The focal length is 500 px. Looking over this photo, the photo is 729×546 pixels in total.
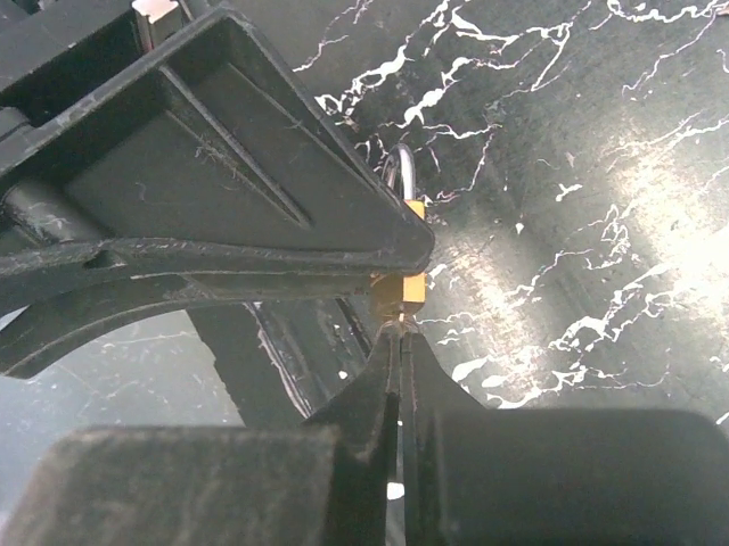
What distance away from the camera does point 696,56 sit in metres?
0.247

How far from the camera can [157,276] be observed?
15.8 centimetres

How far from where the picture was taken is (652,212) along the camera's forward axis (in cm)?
26.4

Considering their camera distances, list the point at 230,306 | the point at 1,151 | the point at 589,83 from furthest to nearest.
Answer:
the point at 230,306 → the point at 589,83 → the point at 1,151

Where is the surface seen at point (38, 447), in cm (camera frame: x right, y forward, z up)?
(-30.6, 48.9, -16.5)

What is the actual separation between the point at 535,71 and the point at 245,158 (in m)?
0.223

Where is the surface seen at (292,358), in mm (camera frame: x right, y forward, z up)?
(-52, 368, -63)

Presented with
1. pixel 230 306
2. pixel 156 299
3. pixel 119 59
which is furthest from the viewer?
pixel 230 306

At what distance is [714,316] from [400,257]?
0.737ft

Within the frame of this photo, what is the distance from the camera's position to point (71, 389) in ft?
1.516

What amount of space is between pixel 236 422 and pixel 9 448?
10.72 inches

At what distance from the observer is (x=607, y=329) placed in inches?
11.04

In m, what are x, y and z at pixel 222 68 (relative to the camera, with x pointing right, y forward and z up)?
(-0.036, 0.130, 0.052)

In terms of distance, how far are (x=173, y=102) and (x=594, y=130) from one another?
23.6 cm

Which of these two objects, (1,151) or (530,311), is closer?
(1,151)

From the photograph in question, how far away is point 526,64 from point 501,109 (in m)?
0.029

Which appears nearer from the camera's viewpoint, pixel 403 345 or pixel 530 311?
pixel 403 345

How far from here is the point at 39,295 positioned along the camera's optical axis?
0.111 metres

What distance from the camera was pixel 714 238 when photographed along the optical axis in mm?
253

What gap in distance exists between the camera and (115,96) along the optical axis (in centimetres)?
10.8

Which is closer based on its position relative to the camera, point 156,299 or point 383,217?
point 383,217

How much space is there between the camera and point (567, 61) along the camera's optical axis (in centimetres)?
27.3

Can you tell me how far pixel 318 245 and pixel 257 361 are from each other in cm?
26.9
